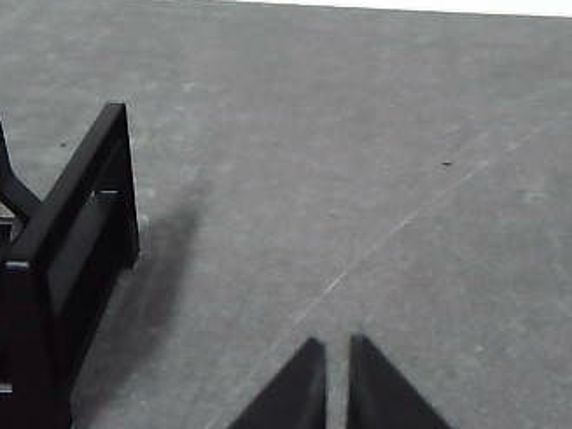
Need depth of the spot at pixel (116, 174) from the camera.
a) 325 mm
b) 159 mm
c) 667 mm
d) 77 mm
a
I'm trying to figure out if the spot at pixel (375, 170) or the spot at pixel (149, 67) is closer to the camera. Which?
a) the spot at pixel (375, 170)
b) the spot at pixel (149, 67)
a
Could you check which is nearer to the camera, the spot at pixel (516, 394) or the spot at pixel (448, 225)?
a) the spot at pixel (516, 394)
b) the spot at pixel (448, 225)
a
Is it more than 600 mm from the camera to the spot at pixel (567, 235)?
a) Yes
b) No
b
